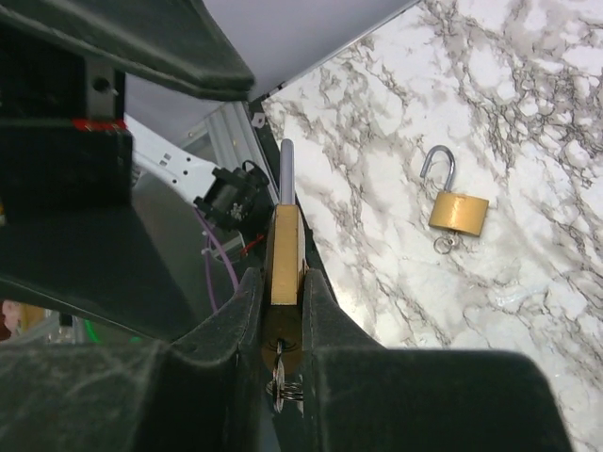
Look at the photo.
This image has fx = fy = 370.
(1) The spot at x=117, y=217 or the spot at x=345, y=321, which one's closer?
Solution: The spot at x=345, y=321 is the nearer one.
(2) Work out which of the spot at x=309, y=226 and the spot at x=43, y=224 is closer to the camera.
Solution: the spot at x=43, y=224
(3) I'd like the distance from the camera to the spot at x=570, y=262. Give it in metres.
Solution: 0.435 metres or so.
(4) Between the spot at x=345, y=321 and the spot at x=377, y=424, what's the distance (metres)?
Solution: Close to 0.061 metres.
(5) Does the spot at x=448, y=237 or the spot at x=377, y=424 sit farther from the camera?
Solution: I'd go with the spot at x=448, y=237.
